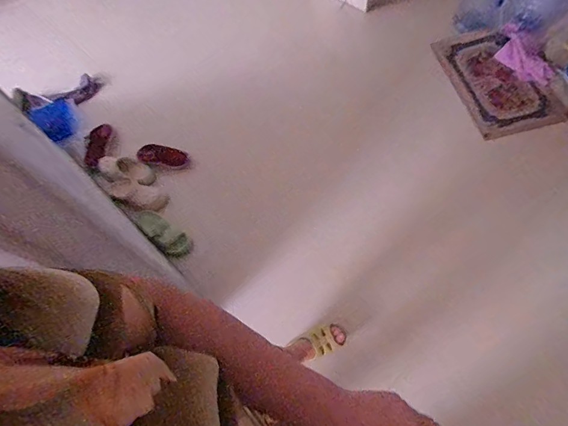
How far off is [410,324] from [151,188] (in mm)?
1179

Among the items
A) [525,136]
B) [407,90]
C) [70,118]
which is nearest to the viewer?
[525,136]

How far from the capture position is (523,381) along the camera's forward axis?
4.508ft

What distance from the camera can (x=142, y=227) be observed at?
1414 mm

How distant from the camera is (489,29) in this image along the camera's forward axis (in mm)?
1653

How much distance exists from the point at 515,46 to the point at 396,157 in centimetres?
68.8

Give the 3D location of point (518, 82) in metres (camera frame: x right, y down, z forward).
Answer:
(1.003, -0.560, 1.577)

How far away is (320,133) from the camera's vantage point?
87.42 inches

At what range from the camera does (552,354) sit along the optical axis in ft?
4.47

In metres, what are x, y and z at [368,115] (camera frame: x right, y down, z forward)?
(0.493, -0.570, 2.146)

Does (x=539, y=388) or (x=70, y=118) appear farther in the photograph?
(x=70, y=118)

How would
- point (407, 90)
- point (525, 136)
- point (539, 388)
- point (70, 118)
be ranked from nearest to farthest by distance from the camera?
1. point (539, 388)
2. point (525, 136)
3. point (70, 118)
4. point (407, 90)

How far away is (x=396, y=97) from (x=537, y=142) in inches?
30.86

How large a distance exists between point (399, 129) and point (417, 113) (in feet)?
0.40

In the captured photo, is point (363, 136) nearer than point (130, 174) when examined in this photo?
No

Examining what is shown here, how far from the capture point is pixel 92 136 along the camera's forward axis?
5.746 ft

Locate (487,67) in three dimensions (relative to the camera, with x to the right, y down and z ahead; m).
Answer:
(0.919, -0.658, 1.661)

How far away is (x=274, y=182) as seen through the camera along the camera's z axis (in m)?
2.23

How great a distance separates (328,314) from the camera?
1520 millimetres

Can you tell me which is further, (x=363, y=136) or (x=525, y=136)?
(x=363, y=136)

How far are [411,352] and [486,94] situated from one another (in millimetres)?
1178

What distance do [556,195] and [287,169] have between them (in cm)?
132.4

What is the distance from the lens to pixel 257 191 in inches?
85.41
